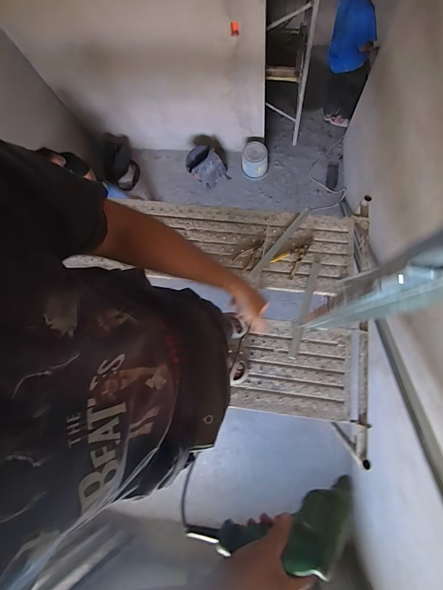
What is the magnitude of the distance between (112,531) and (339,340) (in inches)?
45.83

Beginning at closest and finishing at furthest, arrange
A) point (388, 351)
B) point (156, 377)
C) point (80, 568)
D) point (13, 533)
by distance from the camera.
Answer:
1. point (13, 533)
2. point (156, 377)
3. point (80, 568)
4. point (388, 351)

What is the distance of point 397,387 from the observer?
2031mm

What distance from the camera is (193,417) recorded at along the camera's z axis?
530mm

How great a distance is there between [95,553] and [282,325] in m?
1.092

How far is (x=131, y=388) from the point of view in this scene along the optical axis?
0.395m

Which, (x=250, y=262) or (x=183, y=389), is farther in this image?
(x=250, y=262)

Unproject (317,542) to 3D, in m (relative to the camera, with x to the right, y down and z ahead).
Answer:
(0.144, 0.353, 0.491)

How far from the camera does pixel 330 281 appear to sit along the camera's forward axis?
4.717 ft

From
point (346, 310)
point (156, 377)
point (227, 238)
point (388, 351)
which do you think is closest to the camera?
point (156, 377)

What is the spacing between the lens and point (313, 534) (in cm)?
50.2

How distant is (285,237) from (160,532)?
1256mm

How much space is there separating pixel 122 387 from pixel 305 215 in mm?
1351

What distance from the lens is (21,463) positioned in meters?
0.273

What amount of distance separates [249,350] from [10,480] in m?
1.270

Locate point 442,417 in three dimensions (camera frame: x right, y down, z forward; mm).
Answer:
(1037, 558, 1443)

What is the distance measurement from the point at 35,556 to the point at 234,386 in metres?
1.245

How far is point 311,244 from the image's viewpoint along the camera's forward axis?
1.491m

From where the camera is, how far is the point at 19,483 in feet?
0.873

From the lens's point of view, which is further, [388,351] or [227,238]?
[388,351]

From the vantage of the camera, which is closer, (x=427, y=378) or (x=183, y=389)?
(x=183, y=389)

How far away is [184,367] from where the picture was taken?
0.546 meters

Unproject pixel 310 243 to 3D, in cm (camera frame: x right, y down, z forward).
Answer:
(45.4, -26.7, 149.4)
